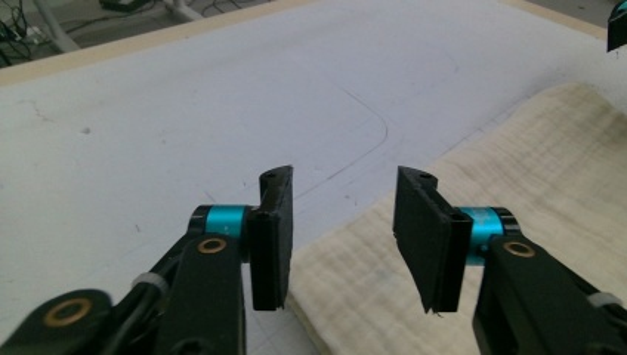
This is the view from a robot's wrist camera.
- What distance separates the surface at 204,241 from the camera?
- 0.071 metres
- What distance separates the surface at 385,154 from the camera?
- 0.230 metres
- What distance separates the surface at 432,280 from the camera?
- 0.079 metres
